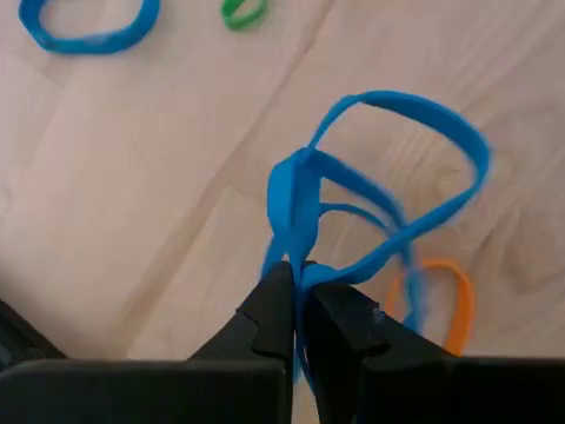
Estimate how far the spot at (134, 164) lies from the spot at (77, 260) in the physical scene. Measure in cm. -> 5.5 cm.
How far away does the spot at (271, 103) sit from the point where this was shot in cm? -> 15.3 cm.
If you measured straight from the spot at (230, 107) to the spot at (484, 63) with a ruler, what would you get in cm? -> 9.5 cm.
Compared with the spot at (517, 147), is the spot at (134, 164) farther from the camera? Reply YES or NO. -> YES.
